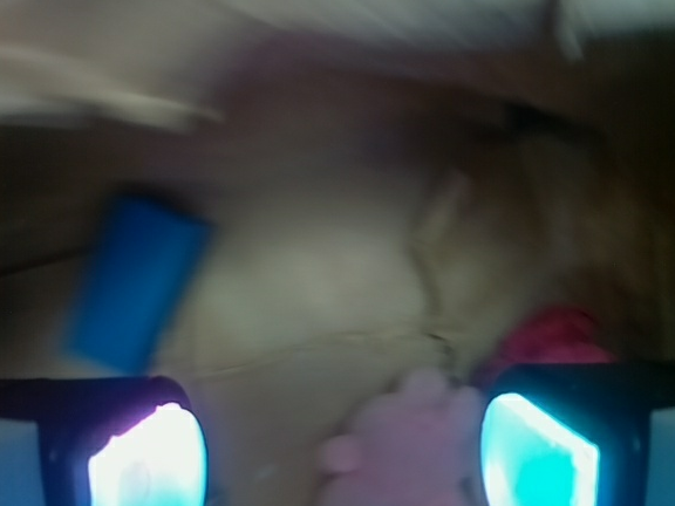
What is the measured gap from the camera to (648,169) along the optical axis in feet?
0.49

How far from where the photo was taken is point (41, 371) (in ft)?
0.46

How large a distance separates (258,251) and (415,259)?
0.06 meters

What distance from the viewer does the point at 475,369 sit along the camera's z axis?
138mm

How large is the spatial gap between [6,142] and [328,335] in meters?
0.16

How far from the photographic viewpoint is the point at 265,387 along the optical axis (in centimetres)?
13.9

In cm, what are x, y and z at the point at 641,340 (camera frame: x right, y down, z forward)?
(11.5, 3.3, 13.9)

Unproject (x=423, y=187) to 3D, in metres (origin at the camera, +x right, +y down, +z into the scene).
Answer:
(0.033, -0.025, 0.151)

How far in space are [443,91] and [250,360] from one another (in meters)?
0.13

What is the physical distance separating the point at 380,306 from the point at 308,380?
38mm

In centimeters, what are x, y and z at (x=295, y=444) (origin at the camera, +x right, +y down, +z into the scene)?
(-1.5, 6.9, 13.5)

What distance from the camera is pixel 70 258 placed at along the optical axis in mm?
148

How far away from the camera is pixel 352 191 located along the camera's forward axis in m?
0.15

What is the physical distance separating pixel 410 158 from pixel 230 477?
13.7cm

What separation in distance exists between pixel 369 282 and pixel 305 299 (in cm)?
2.5

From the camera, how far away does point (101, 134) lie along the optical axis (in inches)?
6.19

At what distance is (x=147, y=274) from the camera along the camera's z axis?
0.426 feet

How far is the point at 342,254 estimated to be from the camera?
0.15m
